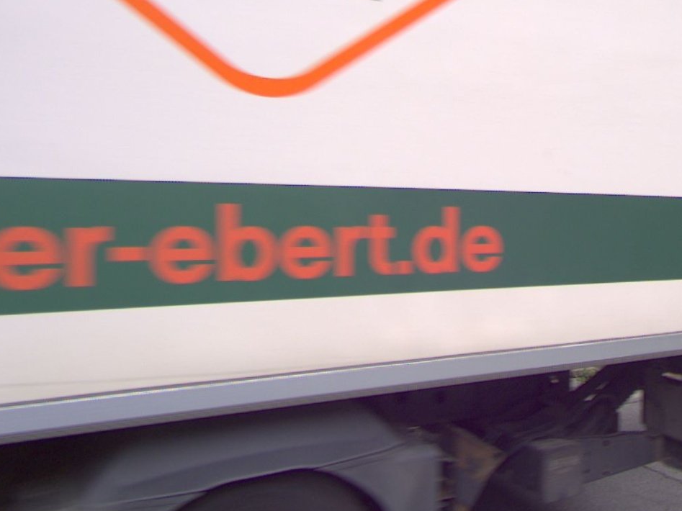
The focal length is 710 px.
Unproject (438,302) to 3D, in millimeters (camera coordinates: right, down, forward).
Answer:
(296, 136, 2120)

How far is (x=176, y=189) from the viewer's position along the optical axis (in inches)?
73.0

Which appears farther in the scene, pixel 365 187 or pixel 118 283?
pixel 365 187

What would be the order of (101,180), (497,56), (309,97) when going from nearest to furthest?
(101,180) < (309,97) < (497,56)

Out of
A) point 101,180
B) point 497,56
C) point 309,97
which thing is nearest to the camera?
point 101,180

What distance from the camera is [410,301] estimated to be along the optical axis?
2.08 meters

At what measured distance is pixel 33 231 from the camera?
1747 mm

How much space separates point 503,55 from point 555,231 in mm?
580

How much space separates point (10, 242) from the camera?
1.74 metres

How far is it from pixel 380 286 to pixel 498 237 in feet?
1.40

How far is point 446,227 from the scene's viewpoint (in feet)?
6.94

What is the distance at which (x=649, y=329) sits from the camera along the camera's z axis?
7.90ft

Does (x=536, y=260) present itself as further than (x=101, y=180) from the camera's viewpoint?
Yes

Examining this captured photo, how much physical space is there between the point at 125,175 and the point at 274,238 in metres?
0.39

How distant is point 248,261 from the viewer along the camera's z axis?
1945 millimetres

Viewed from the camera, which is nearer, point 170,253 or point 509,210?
point 170,253

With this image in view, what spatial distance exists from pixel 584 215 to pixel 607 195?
13 cm

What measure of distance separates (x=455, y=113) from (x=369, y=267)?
521 mm

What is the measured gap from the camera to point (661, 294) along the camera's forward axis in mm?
2422

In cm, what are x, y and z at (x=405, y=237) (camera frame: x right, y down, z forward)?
(19, -5, 207)

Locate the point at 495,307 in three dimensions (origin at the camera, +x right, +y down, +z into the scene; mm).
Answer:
(485, 158, 2179)

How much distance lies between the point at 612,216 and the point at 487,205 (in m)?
0.50

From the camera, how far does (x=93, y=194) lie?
180 cm
